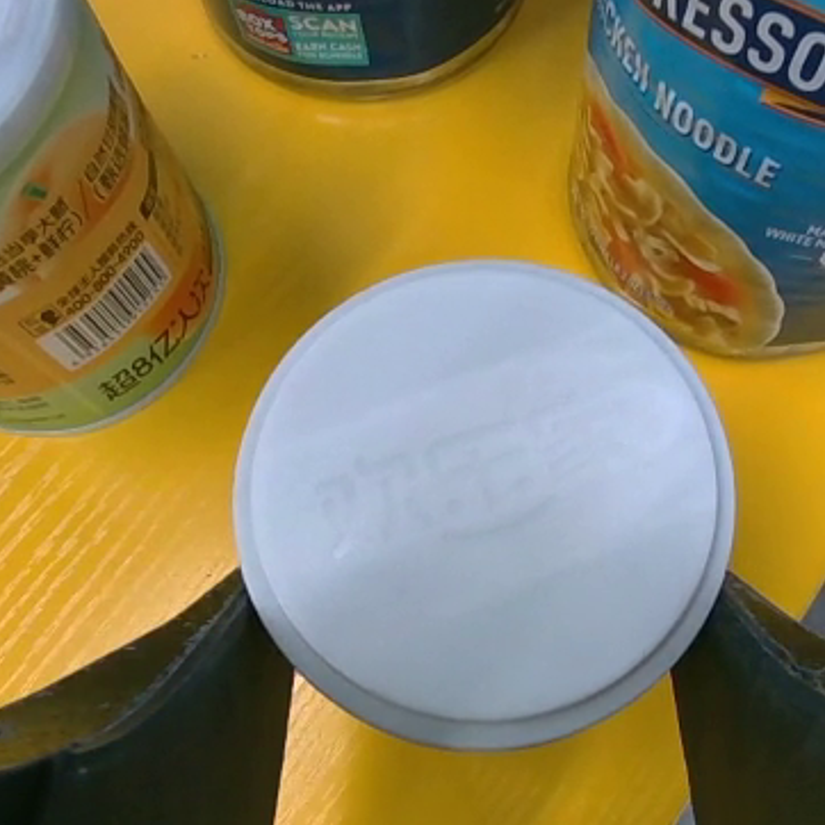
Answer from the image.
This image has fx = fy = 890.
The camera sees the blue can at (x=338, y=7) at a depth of 18.8 cm.
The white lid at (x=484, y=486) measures 6.4 cm across.
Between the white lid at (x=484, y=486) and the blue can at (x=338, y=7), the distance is 13.1 cm.
